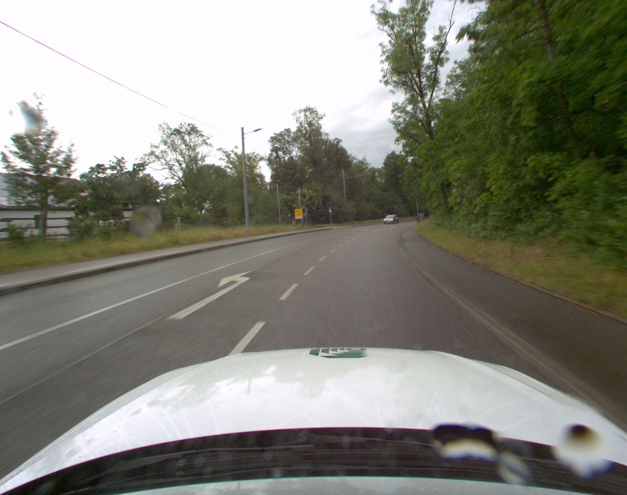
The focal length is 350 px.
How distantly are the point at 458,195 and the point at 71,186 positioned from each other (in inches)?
814

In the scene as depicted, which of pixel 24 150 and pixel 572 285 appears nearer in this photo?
pixel 572 285

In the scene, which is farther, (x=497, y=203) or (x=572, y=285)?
(x=497, y=203)

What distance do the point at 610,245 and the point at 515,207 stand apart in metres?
4.35

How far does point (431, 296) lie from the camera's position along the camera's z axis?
657cm

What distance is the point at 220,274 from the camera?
9.76 m

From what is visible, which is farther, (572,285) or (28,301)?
(28,301)

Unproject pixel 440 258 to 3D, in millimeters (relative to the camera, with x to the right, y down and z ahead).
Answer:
(4026, 323, 10772)

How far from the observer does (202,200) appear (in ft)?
107

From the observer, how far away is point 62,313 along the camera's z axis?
597 centimetres

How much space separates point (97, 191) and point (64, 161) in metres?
24.1

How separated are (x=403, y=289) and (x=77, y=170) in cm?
2020

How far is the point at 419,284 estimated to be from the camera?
770 cm

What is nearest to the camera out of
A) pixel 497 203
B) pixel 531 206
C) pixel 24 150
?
pixel 531 206

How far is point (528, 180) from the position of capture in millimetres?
8943

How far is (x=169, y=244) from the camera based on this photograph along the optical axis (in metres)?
19.7

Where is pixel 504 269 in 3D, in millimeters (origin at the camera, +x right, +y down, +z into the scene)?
(4171, 458, 7419)

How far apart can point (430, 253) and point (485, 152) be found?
5.97m

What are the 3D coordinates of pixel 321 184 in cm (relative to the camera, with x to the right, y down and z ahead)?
(158, -1037, 5704)

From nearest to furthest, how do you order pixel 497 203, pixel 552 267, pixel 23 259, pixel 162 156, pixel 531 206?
pixel 552 267
pixel 531 206
pixel 497 203
pixel 23 259
pixel 162 156

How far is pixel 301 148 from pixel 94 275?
167 ft

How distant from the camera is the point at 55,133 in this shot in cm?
1937

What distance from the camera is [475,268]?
832 cm
